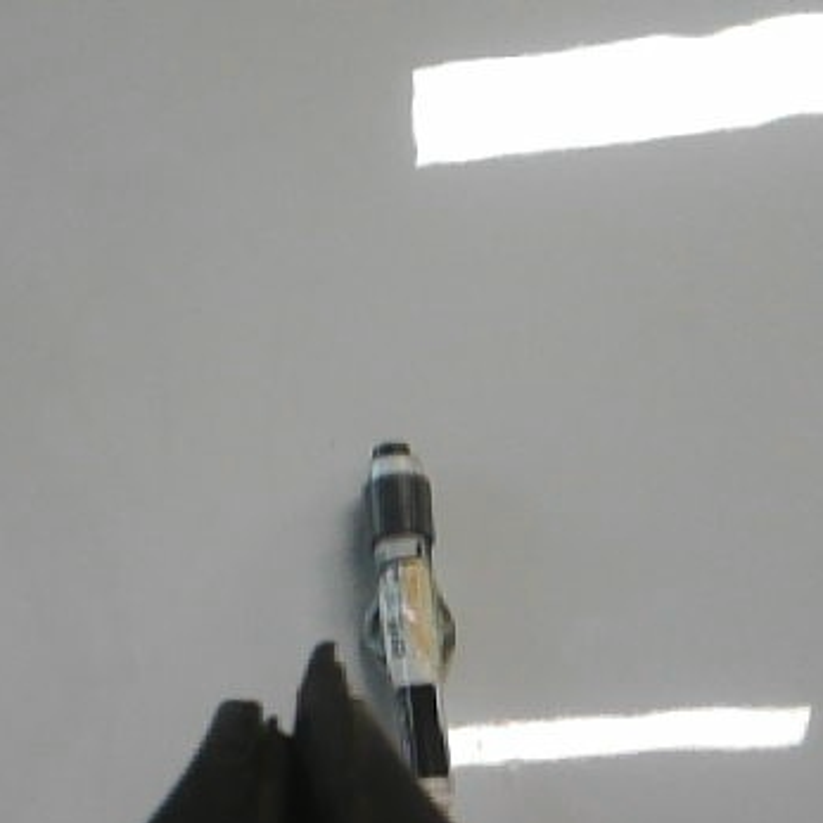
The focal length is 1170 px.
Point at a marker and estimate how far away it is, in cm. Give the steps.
Pixel: (409, 627)
Endpoints: (368, 625), (451, 624)
Span in pixels = √((451 - 368)² + (625 - 624)²) = 83 px
Real span ≈ 2.7 cm
Depth = focal length × real span / span in pixels = 1170 × 2.7 / 83 = 38.1 cm
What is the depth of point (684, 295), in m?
0.41
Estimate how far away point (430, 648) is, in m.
0.36
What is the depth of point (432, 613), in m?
0.37
